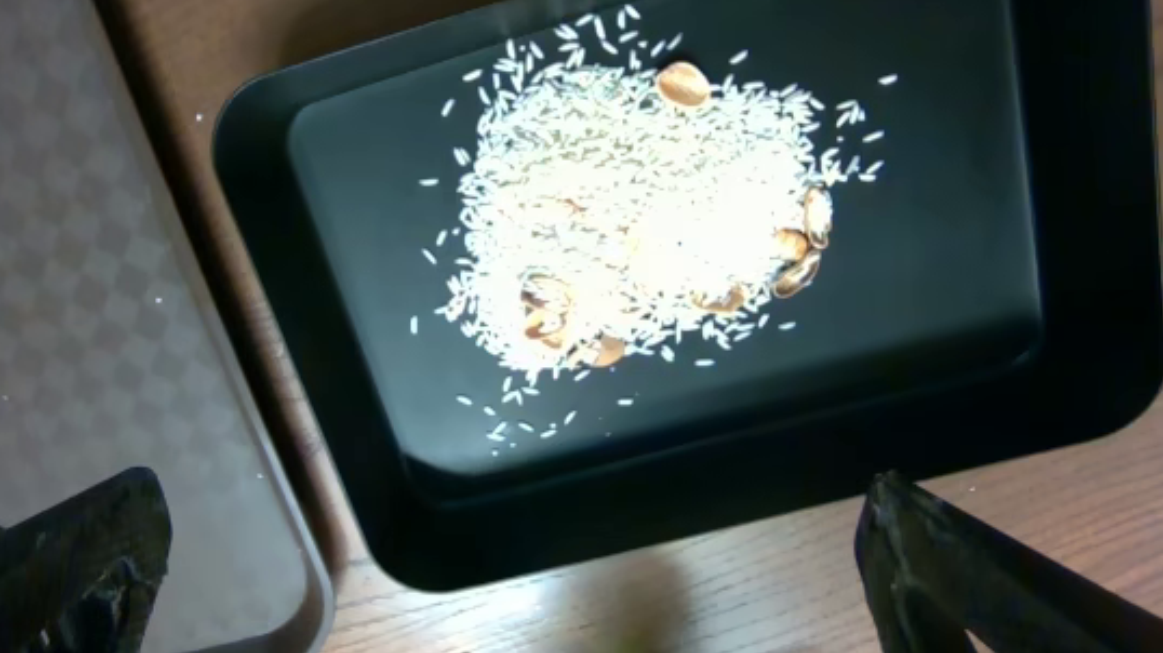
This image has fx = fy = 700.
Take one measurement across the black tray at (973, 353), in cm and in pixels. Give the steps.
Actual size ≈ 27.1 cm
Edges: (286, 334), (1150, 127)
Apparent size = sqrt((1150 - 286)^2 + (334 - 127)^2) = 888 px
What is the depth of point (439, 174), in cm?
24.8
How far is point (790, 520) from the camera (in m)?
0.283
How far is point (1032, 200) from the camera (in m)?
0.244
